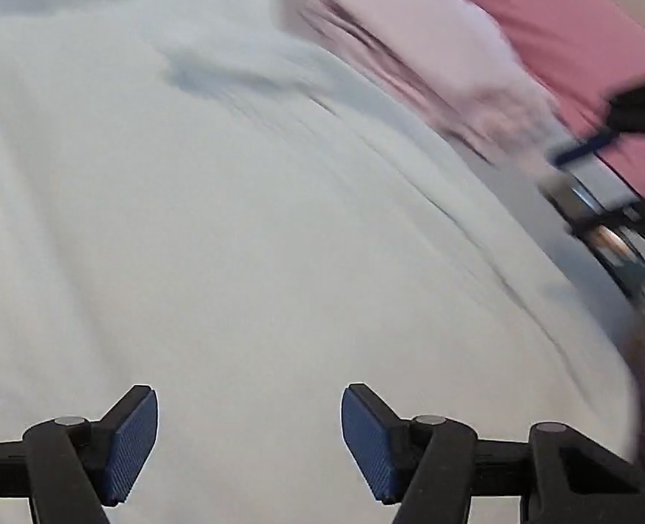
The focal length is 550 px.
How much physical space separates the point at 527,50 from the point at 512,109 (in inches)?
9.74

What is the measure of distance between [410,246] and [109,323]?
0.23 metres

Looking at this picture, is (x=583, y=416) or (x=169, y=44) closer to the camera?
(x=583, y=416)

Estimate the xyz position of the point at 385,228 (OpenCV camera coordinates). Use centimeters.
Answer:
(4.9, -2.6, 43.1)

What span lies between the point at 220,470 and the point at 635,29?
90.5 centimetres

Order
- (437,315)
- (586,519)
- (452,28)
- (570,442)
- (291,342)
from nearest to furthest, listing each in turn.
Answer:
(586,519)
(570,442)
(291,342)
(437,315)
(452,28)

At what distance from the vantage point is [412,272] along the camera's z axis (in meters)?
0.41

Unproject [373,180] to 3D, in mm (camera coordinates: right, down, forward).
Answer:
(44, -69, 465)

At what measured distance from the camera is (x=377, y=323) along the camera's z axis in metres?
0.37

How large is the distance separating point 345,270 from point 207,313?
107mm

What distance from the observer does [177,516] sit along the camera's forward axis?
0.803ft

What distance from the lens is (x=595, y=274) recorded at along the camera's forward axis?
0.50 meters

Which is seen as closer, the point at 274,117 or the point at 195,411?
the point at 195,411

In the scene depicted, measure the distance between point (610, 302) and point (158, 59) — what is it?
48.8 centimetres

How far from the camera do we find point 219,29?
0.55 meters

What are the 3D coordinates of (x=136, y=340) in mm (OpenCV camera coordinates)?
(-106, 45, 304)

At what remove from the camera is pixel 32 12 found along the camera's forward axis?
19.45 inches

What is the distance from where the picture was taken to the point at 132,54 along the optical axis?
48.3cm

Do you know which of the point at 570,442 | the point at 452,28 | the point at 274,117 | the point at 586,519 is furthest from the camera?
the point at 452,28

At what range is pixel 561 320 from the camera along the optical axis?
0.43 meters

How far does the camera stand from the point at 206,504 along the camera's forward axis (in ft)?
0.83

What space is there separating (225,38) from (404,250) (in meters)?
0.30

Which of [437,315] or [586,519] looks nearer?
[586,519]
